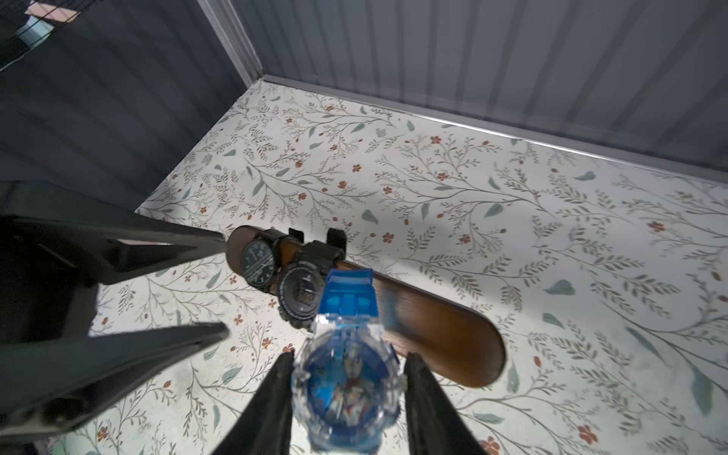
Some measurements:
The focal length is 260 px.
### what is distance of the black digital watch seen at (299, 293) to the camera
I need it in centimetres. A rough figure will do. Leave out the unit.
20

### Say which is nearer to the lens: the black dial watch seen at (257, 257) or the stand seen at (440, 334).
stand

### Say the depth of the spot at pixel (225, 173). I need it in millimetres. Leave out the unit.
526

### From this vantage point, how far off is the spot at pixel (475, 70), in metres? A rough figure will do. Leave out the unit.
0.41

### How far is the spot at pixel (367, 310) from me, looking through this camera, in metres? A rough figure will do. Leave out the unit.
0.09

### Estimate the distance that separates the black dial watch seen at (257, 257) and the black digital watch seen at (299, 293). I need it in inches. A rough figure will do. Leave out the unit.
2

